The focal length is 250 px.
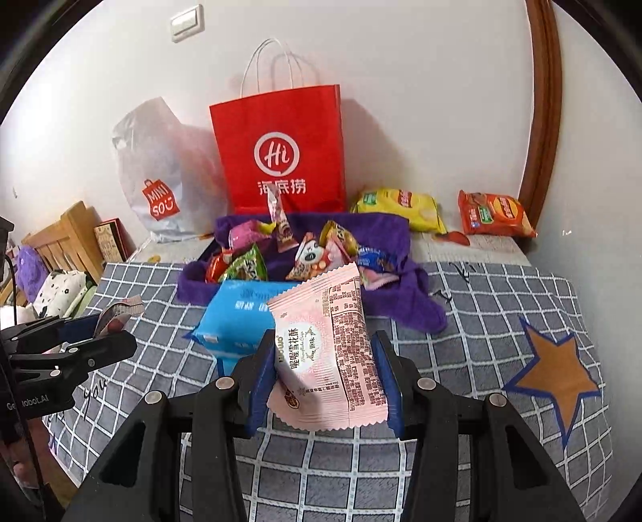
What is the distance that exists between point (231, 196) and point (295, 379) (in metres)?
0.460

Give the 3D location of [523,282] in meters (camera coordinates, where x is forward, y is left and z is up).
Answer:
(0.324, -0.336, -0.016)

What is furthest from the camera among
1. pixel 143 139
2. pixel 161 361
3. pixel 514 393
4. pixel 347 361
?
pixel 143 139

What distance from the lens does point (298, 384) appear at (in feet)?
0.311

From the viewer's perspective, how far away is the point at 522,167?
429 mm

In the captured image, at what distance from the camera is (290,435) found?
0.654ft

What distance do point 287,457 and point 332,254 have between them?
0.246 meters

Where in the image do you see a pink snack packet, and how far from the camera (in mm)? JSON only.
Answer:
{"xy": [328, 349], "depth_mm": 98}

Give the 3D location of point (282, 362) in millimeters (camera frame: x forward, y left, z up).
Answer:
(101, 19, -39)

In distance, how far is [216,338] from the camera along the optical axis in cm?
23.1

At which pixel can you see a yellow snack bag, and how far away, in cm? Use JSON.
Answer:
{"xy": [401, 205], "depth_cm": 46.2}

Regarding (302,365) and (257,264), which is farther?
(257,264)

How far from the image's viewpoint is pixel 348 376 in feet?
0.294

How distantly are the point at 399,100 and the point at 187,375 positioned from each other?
1.937 ft

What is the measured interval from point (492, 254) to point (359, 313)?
0.422 m

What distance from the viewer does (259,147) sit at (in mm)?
391

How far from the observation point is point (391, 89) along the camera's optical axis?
0.384 meters

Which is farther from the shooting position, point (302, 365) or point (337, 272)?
point (337, 272)

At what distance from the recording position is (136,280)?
38.2 cm
